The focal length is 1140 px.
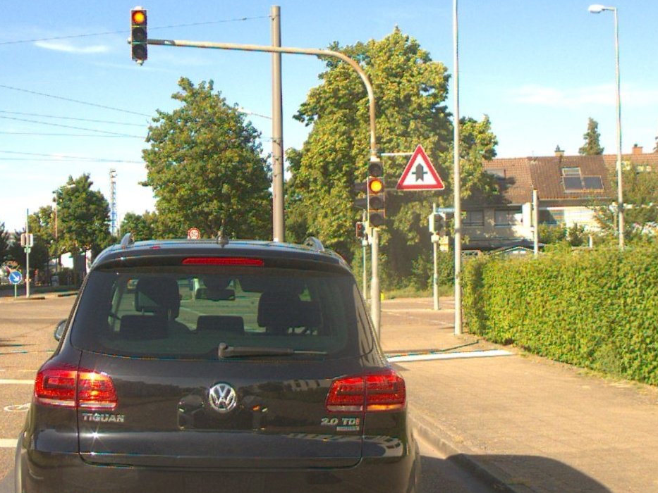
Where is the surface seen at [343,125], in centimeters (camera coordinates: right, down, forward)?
(65, -524, 5198)

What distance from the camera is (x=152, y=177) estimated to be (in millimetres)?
67471

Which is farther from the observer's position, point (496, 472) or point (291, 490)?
point (496, 472)

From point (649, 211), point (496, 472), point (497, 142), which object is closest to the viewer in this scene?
point (496, 472)

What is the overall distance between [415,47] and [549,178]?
2568 centimetres

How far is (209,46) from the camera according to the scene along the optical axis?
1954 cm

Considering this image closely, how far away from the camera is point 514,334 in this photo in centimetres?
2056

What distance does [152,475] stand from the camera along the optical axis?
14.9 ft

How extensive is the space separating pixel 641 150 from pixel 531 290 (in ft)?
205

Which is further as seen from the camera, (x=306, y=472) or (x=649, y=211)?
(x=649, y=211)

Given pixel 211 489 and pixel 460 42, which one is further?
pixel 460 42

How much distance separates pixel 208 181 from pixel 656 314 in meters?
54.7

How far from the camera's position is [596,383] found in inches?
558

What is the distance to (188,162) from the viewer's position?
65761 millimetres

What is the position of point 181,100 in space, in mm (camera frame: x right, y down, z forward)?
(-8845, -8379, 67980)

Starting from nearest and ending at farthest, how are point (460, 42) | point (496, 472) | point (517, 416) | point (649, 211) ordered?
1. point (496, 472)
2. point (517, 416)
3. point (460, 42)
4. point (649, 211)

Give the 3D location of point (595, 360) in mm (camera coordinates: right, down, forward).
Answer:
(3712, 1524, 16233)

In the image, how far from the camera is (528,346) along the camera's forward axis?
20395 mm

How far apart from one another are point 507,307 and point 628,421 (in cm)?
961

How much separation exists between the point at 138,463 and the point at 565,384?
1029 cm

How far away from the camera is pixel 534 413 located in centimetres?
1157

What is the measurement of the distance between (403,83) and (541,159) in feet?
98.6

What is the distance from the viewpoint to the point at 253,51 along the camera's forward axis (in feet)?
64.3
